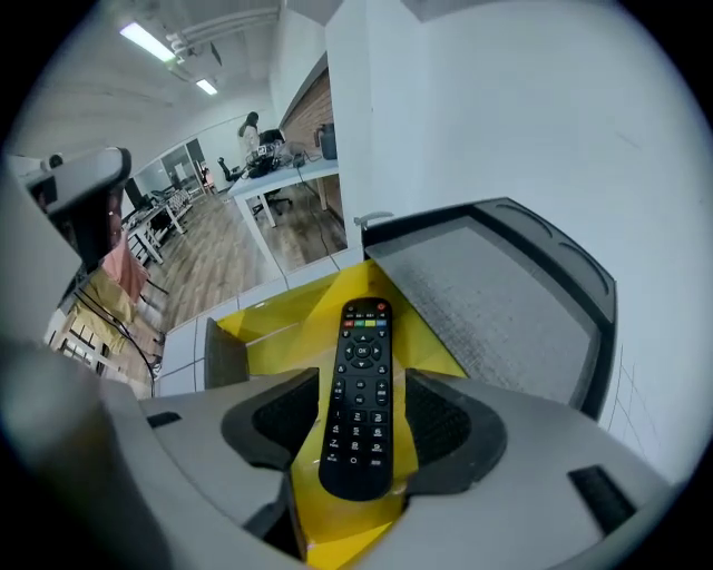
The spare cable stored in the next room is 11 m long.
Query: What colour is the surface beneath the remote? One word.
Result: Yellow
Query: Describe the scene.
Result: A black remote control sits between two gripper fingers, above a yellow surface beside a white wall. A dark-edged grey panel stands to the right. Behind is a room with a wood-look floor, desks, chairs and a person near a white table.
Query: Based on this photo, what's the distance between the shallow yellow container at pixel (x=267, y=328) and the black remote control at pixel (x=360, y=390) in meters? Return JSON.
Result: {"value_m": 0.10}
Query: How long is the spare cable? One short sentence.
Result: The spare cable is 11 m long.
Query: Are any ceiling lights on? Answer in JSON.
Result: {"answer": "yes"}
